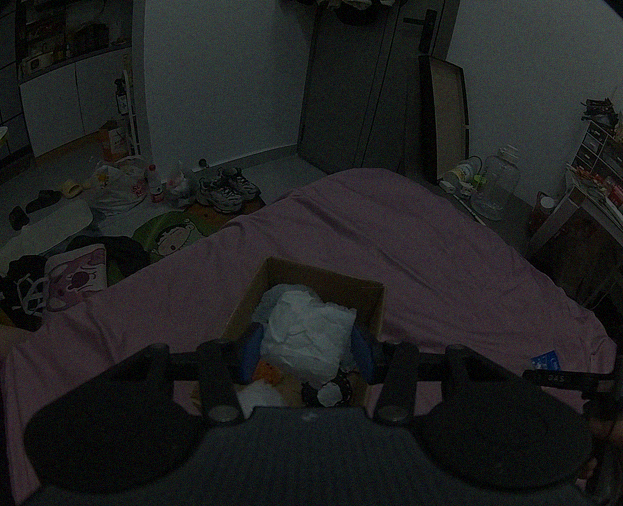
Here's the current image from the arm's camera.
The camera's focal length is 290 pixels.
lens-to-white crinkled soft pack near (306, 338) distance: 13 cm
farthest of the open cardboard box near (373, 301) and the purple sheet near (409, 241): The purple sheet
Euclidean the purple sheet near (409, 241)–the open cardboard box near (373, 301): 24 cm
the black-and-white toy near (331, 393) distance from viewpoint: 28 cm
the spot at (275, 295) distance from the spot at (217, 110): 122 cm
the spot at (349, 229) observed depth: 52 cm
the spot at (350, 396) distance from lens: 29 cm
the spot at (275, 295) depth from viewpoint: 33 cm
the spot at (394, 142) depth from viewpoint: 122 cm
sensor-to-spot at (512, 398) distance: 5 cm
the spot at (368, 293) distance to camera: 34 cm
